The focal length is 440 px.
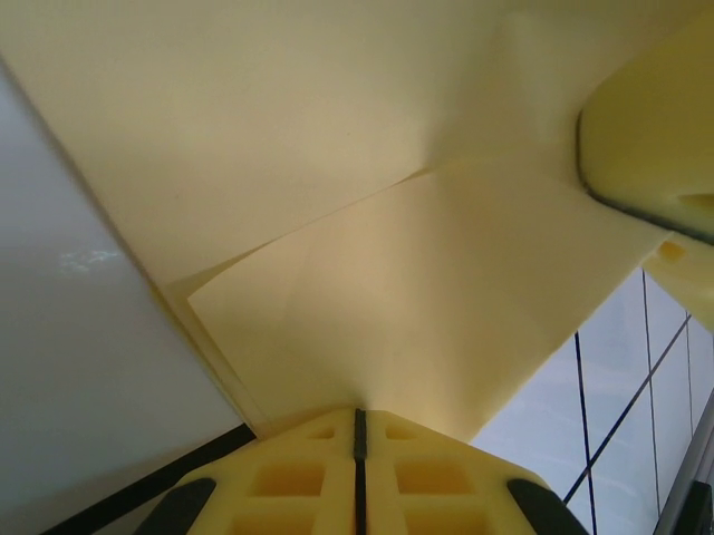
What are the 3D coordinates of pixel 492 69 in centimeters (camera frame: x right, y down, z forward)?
(4.2, -6.1, 13.3)

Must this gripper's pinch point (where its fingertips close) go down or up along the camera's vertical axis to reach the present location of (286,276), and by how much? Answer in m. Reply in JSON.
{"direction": "up", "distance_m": 0.033}

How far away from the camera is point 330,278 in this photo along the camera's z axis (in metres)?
0.094

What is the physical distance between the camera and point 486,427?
138mm

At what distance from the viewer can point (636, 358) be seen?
0.798 ft

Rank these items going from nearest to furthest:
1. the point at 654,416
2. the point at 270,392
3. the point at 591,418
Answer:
the point at 270,392
the point at 591,418
the point at 654,416

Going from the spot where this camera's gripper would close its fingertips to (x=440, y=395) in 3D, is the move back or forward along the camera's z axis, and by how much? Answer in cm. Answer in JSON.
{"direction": "forward", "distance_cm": 2.6}

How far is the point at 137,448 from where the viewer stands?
0.226ft

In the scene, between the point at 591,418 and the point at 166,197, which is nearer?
the point at 166,197

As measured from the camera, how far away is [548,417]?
168 millimetres

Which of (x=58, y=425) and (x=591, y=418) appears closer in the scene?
(x=58, y=425)

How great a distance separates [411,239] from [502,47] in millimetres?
74

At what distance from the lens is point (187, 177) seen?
2.92 inches

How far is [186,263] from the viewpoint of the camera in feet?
0.243

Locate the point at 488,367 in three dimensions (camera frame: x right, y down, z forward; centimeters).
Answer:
(4.0, 2.9, 13.2)

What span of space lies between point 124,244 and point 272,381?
0.037m

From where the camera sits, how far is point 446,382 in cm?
12.1

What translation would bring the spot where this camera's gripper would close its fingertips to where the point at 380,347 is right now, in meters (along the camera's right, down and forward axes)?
(0.005, -0.016, 0.010)

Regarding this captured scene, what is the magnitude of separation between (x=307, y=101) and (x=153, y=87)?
31mm

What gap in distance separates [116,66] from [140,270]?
3.1 centimetres

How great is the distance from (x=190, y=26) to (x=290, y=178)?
31 millimetres

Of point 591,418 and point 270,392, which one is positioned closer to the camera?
point 270,392

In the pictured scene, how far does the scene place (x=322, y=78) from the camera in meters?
0.093

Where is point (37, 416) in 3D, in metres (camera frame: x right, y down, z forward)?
(-0.044, 0.020, 0.060)

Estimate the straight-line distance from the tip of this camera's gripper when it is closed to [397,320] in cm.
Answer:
2.7

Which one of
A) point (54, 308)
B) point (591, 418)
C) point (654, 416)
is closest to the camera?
point (54, 308)

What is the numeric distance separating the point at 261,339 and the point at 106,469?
32mm
